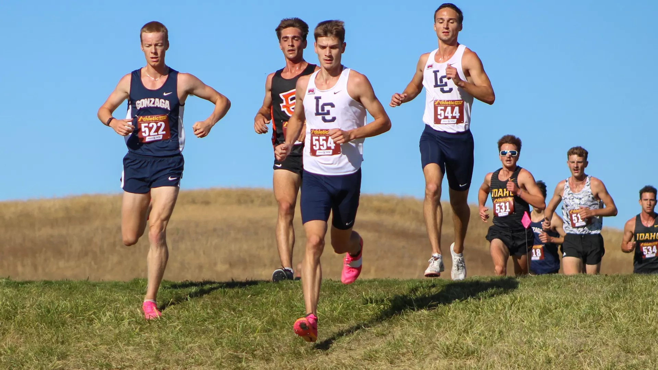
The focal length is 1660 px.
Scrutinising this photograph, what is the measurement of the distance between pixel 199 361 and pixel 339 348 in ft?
4.48

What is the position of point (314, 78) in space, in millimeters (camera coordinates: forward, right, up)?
(16453, -142, 1053)

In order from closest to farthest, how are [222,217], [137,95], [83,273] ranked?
[137,95], [83,273], [222,217]

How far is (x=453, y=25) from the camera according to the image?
67.9 feet

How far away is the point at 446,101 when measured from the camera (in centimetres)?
2066

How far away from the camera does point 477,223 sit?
6247 cm

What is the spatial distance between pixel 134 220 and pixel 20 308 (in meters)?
1.87

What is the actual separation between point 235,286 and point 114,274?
29465mm

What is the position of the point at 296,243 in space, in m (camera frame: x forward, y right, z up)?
(54.84, -1.08, -1.95)

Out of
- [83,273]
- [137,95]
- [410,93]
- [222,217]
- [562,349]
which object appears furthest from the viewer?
[222,217]

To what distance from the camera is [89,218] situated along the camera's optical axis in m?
60.6

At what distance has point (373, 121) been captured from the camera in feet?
52.3

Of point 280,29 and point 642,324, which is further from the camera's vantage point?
point 280,29

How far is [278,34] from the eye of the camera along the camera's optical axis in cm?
2214

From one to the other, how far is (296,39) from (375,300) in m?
4.65

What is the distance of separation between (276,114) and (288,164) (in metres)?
0.72

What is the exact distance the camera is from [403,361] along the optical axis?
15242 millimetres

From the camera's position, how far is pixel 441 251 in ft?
67.1

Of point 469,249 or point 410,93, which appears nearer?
point 410,93

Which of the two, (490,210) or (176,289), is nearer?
(176,289)

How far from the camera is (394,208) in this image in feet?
213

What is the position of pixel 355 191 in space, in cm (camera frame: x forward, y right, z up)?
(1645, 27, -7)

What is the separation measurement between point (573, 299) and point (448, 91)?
12.9 feet
